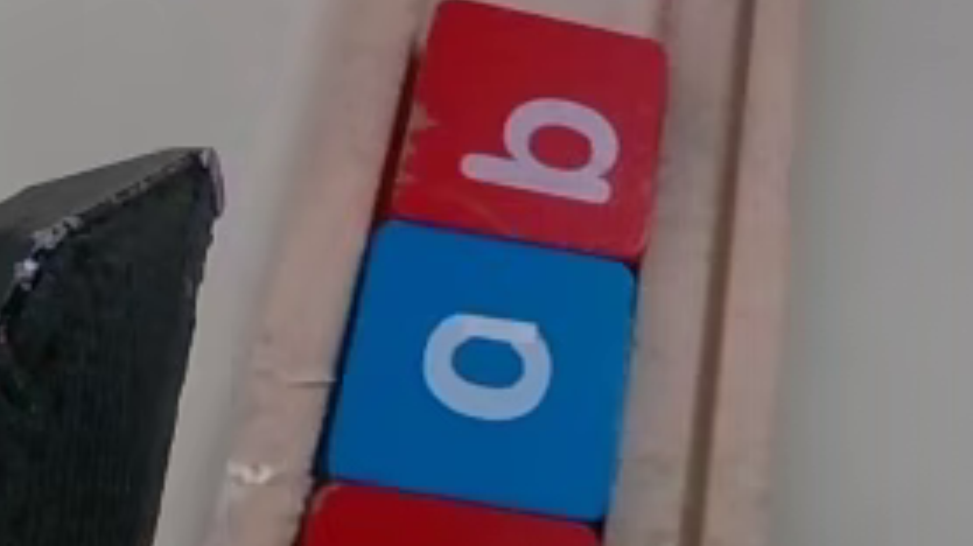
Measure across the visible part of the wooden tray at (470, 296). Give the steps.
True size ≈ 5.8 cm
Edges: (272, 257), (777, 358)
Apparent size = √((777 − 272)² + (358 − 257)²) = 515 px
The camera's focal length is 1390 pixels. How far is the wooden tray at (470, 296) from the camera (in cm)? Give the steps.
Distance = focal length × true size ÷ apparent size = 1390 × 5.8 ÷ 515 = 15.7 cm
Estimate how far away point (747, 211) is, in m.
0.17
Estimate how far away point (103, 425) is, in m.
0.08
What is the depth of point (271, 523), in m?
0.14
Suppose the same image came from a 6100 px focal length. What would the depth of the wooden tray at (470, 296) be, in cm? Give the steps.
Distance = focal length × true size ÷ apparent size = 6100 × 5.8 ÷ 515 = 68.7 cm
